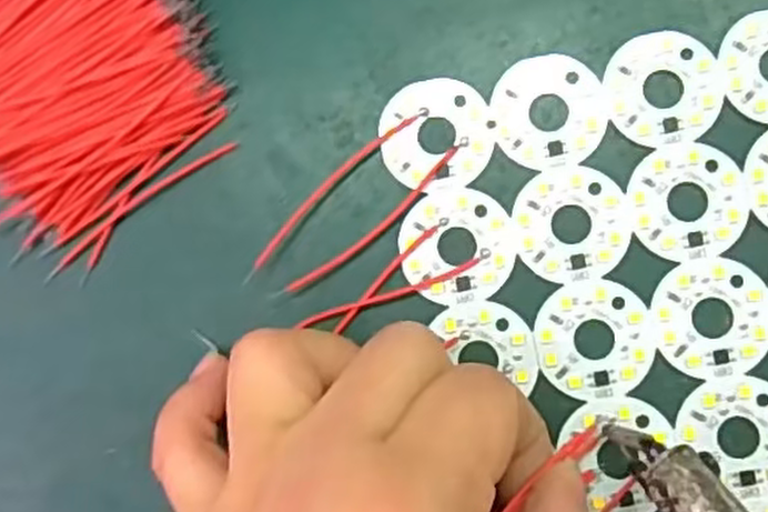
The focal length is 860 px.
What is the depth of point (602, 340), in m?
0.221
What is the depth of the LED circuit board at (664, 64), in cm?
22.7
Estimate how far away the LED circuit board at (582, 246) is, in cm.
22.6
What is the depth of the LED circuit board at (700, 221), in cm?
22.4
